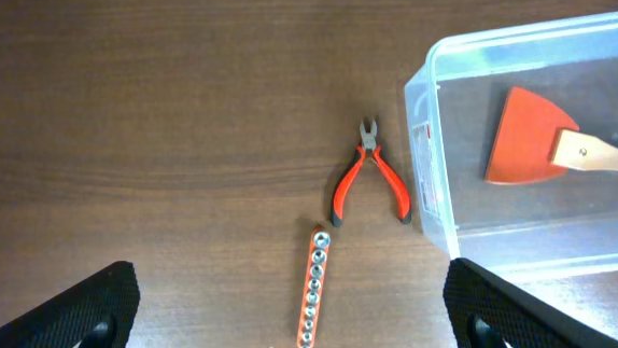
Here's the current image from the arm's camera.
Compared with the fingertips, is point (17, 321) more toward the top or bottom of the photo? Bottom.
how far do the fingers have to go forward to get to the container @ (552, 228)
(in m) 0.214 m.
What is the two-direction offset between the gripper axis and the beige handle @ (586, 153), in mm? Right by 283 mm, then down by 74 mm.
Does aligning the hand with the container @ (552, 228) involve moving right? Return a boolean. True
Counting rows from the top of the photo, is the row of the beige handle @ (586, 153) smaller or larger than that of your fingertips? Smaller.
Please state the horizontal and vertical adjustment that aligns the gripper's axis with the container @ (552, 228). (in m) Right by 0.265 m, then down by 0.152 m.
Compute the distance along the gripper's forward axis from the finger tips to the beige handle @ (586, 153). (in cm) 23.1 cm.
